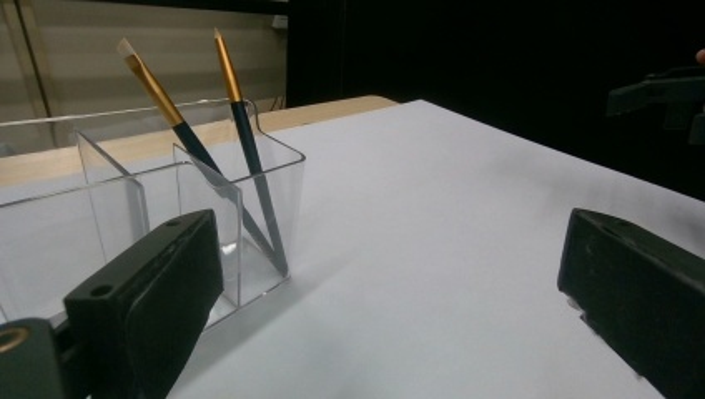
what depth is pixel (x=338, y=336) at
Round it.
Approx. 20cm
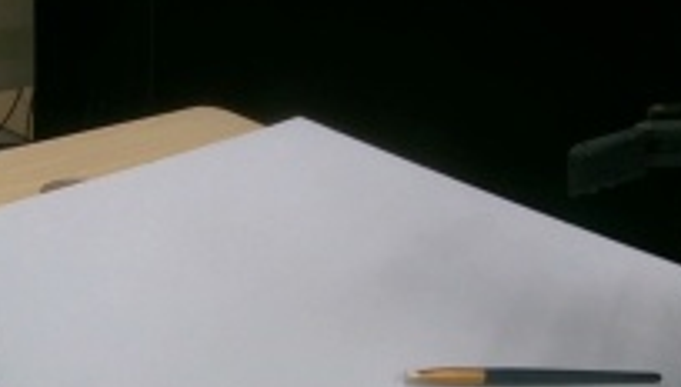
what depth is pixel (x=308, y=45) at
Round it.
Approx. 138cm
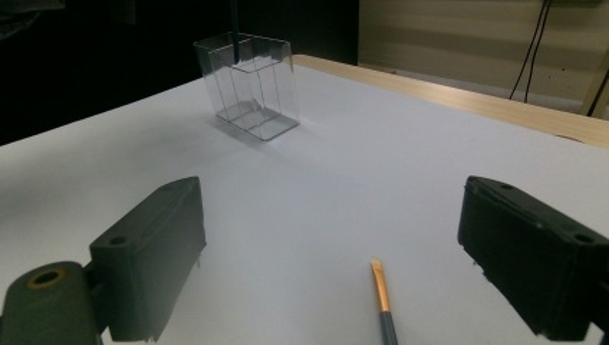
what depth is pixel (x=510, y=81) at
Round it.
Approx. 127cm
